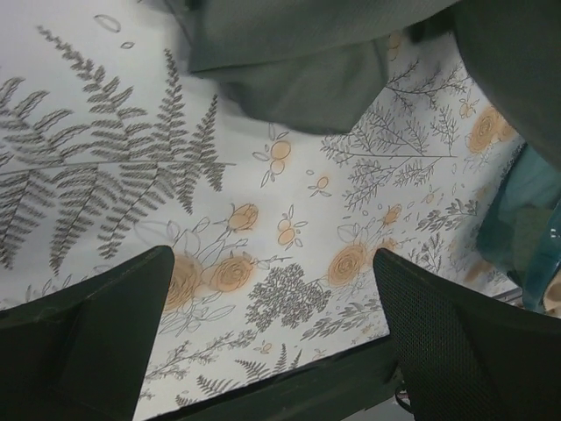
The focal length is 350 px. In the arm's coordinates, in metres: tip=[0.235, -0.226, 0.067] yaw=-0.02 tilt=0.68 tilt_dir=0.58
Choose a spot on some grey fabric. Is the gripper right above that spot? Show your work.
Grey fabric: pixel (301, 63)
Going straight down, the gripper lands at: (218, 207)
Error right in the picture ≈ 0.032 m
Error up in the picture ≈ 0.074 m
Picture right, in the arm's axes = (cos(yaw), sin(yaw)) = (cos(-0.02), sin(-0.02)) = (1.000, -0.020)
Picture up, in the arm's axes = (-sin(yaw), cos(yaw)) = (0.020, 1.000)
Move = error right · picture right + error up · picture up = 0.032 · (1.000, -0.020) + 0.074 · (0.020, 1.000) = (0.033, 0.073) m
New position = tip + move = (0.235, -0.226) + (0.033, 0.073) = (0.268, -0.153) m
Distance to move = √(0.033² + 0.073²) = 0.080 m
Lined up (within 0.02 m)? 0.080 ≥ 0.02, so no
